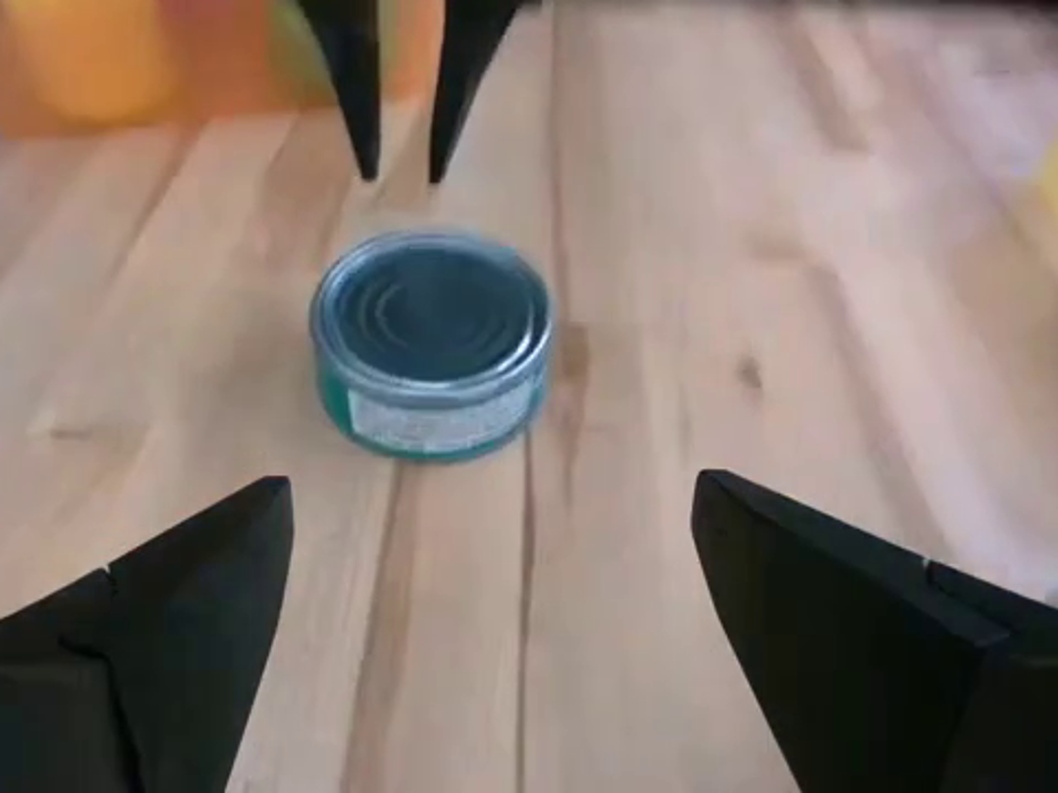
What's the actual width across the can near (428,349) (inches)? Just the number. 3.0
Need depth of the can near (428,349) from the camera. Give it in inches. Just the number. 9.3
